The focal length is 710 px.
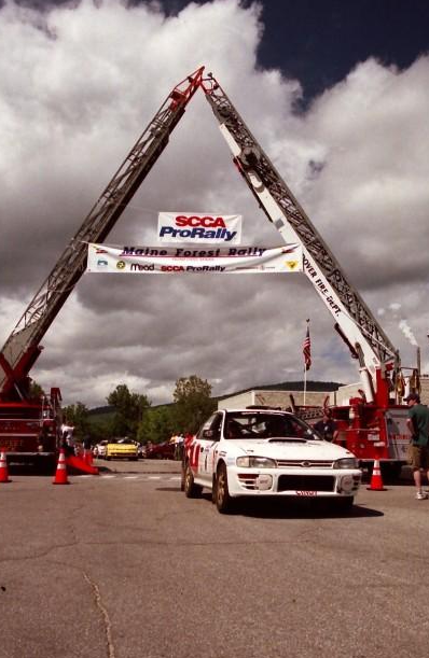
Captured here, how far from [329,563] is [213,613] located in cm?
177

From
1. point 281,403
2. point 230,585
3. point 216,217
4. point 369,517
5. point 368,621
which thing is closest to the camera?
point 368,621

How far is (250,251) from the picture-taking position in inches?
709

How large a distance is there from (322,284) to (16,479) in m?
8.75

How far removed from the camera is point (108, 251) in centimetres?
1864

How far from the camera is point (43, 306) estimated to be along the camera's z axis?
65.0ft

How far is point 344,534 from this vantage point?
7371 millimetres

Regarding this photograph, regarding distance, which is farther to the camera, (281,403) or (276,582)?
(281,403)

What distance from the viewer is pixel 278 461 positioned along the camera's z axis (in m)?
8.80

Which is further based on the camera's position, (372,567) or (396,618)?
(372,567)

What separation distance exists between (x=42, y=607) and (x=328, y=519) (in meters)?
4.88

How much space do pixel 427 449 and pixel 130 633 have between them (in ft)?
28.3

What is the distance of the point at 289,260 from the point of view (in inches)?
714

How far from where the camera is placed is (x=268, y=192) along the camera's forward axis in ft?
62.7

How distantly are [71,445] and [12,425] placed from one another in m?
3.99

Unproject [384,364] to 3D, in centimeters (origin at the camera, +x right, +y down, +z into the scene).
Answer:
(417, 87, 1740)

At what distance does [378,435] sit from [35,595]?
12.9 meters

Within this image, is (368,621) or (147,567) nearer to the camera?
(368,621)

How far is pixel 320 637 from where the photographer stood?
3.80m

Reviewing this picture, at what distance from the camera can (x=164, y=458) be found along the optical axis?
49.9 meters

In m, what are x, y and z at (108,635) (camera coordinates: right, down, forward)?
(-0.58, 1.67, 3.91)

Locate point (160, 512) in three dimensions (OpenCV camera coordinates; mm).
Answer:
(-741, 2501, 9760)

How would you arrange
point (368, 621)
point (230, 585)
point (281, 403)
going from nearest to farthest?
point (368, 621)
point (230, 585)
point (281, 403)
